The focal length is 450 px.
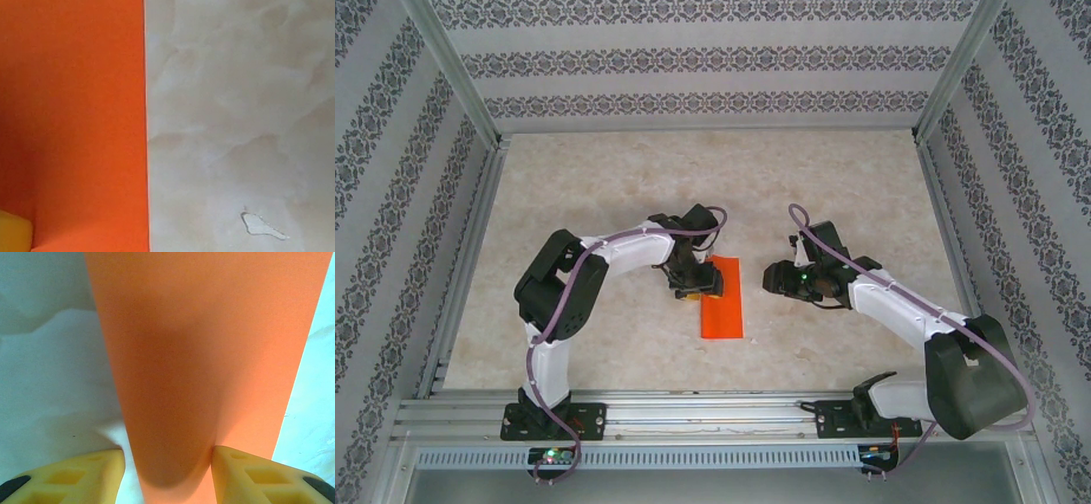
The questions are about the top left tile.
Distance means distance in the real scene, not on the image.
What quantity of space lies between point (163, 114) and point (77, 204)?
0.191ft

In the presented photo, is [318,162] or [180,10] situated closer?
[318,162]

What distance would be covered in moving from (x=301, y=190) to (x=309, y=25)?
0.051 metres

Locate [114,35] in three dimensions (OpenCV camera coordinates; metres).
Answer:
(-0.020, -0.035, 0.183)

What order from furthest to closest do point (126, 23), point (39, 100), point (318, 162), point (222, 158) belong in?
1. point (39, 100)
2. point (126, 23)
3. point (222, 158)
4. point (318, 162)

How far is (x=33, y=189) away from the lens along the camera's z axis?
0.210 meters

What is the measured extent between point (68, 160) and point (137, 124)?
0.132 ft

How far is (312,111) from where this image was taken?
0.445 feet

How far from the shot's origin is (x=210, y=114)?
6.19 inches

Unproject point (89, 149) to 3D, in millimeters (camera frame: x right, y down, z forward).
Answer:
(-31, 10, 192)

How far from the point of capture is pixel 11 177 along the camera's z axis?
21.9cm

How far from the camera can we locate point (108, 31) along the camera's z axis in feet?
0.605

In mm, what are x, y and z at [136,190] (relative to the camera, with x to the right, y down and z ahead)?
(-12, 25, 178)

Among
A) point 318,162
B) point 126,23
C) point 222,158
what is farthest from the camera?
point 126,23

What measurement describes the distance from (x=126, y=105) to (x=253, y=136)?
5.5cm

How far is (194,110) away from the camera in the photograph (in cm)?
16.1

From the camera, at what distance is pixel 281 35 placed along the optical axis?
0.141 meters

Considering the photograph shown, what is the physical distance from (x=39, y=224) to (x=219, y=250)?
9.1cm

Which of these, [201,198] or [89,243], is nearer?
[201,198]

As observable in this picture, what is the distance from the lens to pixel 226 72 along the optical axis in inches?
6.03

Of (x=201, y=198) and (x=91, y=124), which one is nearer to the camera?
(x=201, y=198)

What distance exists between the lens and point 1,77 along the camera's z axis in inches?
8.82

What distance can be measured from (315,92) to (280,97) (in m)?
0.011
